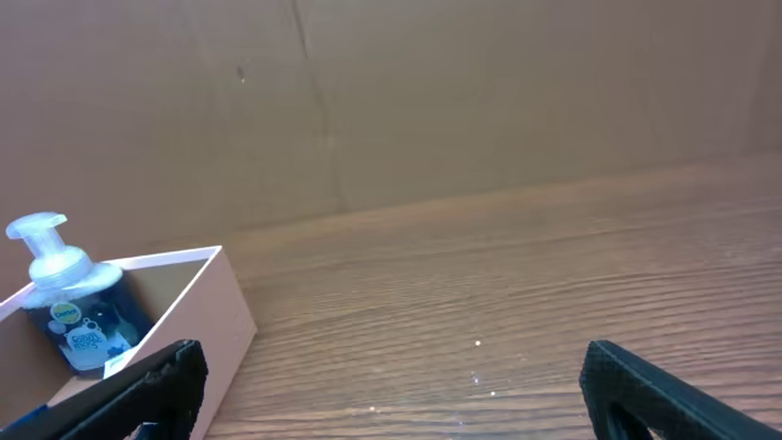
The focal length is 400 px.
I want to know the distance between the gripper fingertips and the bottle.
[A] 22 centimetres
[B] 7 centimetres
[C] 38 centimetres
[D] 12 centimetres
[C]
